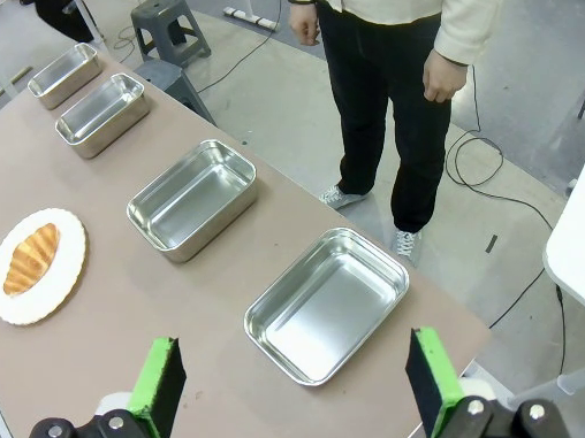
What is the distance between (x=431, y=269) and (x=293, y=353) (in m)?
1.089

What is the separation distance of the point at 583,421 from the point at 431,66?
4.115 ft

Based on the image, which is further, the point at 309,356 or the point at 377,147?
the point at 377,147

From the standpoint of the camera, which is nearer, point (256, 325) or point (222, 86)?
point (256, 325)

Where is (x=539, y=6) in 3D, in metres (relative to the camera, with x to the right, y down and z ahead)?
(1.792, -1.535, 2.356)

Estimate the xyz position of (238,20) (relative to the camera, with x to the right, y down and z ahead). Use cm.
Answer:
(-34.8, -134.2, 257.2)

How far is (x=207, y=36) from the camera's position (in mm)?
2518

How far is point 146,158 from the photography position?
72.1cm

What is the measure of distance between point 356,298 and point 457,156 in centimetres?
140.3

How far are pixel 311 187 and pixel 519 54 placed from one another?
1551mm

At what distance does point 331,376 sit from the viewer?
0.448m

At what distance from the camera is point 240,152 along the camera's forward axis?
2.268ft

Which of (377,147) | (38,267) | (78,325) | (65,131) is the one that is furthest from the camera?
(377,147)

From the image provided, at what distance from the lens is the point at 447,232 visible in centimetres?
153.6

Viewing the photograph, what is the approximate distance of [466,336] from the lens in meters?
0.480

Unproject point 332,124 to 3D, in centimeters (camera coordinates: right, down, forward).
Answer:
(18.8, -44.4, 192.3)

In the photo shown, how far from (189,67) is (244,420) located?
2.289 metres

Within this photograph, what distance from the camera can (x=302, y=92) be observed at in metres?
2.072

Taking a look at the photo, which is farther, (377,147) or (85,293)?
(377,147)

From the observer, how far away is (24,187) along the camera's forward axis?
0.738 metres

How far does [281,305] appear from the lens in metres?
0.523

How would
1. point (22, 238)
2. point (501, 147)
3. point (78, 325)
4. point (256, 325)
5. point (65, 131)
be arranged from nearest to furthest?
point (256, 325)
point (78, 325)
point (22, 238)
point (65, 131)
point (501, 147)

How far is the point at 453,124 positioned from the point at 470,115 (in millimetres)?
120
